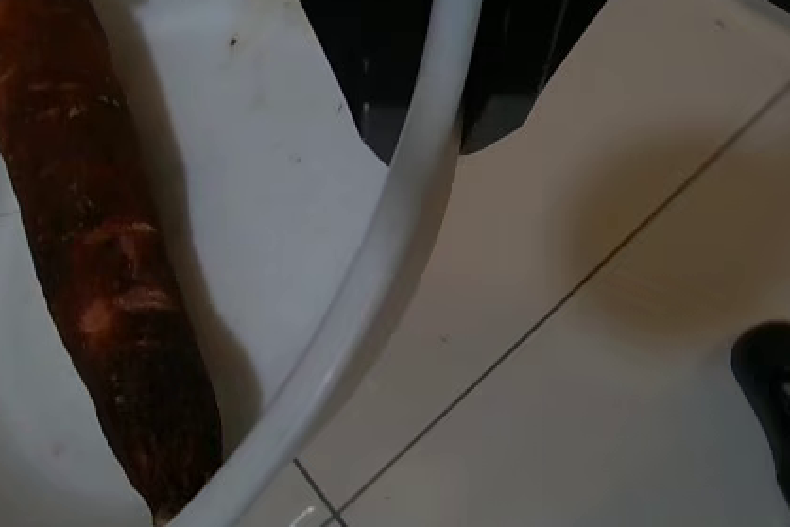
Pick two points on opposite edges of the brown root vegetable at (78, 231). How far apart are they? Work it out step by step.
Real span: about 2.3 cm
Endpoints: (31, 247), (155, 207)
Apparent span = sqrt((155 - 31)^2 + (247 - 207)^2) = 130 px
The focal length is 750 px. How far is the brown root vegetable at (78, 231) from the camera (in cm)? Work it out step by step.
Distance = focal length * real span / apparent span = 750 * 2.3 / 130 = 13.3 cm
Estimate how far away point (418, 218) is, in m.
0.07
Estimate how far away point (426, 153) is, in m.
0.07
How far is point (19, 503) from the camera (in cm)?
13.9
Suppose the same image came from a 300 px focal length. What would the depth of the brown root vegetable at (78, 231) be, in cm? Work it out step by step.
Distance = focal length * real span / apparent span = 300 * 2.3 / 130 = 5.3 cm
